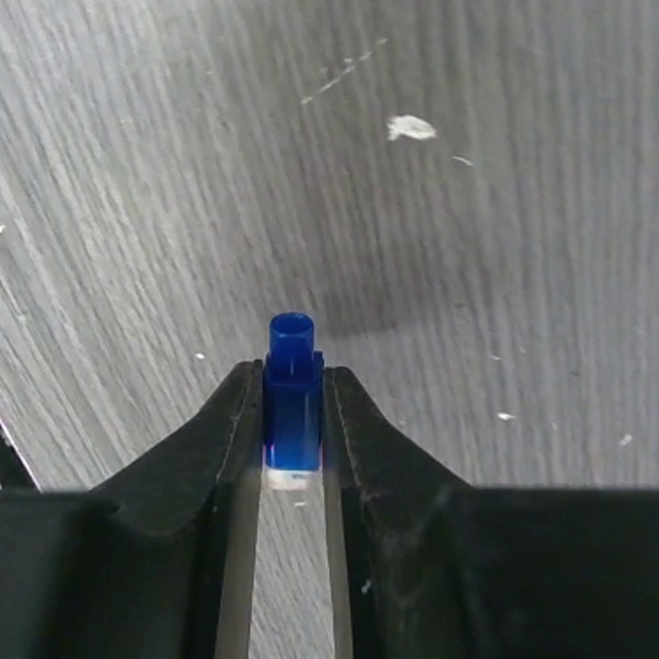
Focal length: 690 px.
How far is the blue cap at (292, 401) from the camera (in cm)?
14.2
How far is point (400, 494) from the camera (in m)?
0.077
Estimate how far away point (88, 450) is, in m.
0.183
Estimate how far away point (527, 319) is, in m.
0.160
